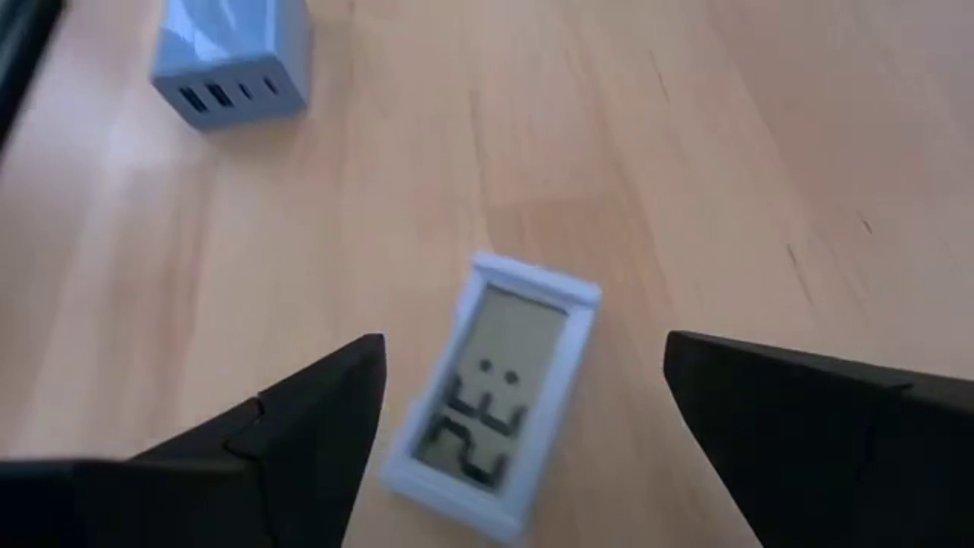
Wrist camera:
(1) left or right: the small white digital clock position relative to gripper in the image?
Solution: left
(2) Assuming the fingertips can cover 9 cm in a straight line, is the pale blue multi-port charger block at x=230, y=61 too far for them to reach? Reply YES or NO.
Solution: YES
(3) For reaching the small white digital clock, does the pale blue multi-port charger block at x=230, y=61 go up or down in the picture?
Solution: down
